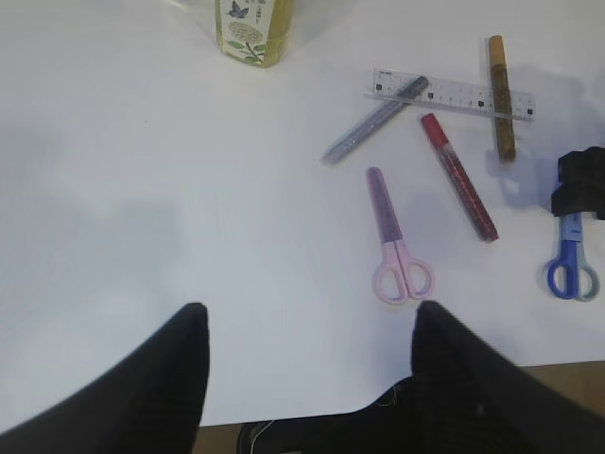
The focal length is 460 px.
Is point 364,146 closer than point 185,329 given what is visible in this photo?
No

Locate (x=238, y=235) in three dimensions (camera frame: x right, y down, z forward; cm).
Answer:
(-5.4, 2.1, 39.2)

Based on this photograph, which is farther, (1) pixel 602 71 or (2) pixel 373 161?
(1) pixel 602 71

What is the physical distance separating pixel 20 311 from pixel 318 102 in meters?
0.298

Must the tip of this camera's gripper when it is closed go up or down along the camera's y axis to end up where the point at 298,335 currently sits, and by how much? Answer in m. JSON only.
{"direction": "down", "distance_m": 0.070}

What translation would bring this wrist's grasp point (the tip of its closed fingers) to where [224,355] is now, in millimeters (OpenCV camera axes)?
(-65, 82, 249)

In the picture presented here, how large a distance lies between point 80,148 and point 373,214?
25.5 cm

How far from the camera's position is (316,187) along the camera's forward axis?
1.349 feet

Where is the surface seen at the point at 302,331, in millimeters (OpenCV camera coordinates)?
(-1, 99, 382)

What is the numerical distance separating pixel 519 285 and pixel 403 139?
0.549ft

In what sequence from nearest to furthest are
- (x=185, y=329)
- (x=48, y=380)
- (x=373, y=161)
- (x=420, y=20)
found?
(x=185, y=329) → (x=48, y=380) → (x=373, y=161) → (x=420, y=20)

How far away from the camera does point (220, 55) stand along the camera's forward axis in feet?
1.397

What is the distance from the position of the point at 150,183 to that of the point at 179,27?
149 mm

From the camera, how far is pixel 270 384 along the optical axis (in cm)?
37.0

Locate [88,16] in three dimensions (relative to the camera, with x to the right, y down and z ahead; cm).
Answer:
(-19.0, -17.3, 41.5)

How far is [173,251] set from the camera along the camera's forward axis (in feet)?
1.250

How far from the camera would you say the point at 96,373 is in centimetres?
35.3

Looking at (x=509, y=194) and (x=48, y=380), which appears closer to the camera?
(x=48, y=380)

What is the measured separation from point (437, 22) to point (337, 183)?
201 mm

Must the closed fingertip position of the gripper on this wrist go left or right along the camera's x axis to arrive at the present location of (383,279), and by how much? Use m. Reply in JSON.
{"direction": "right", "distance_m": 0.067}

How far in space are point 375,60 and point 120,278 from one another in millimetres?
303

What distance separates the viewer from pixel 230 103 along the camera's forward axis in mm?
417

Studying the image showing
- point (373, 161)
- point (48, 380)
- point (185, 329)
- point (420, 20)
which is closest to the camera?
point (185, 329)

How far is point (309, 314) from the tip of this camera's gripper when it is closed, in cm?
27.1

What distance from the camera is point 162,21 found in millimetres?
425

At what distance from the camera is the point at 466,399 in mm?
86

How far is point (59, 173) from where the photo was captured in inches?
15.03
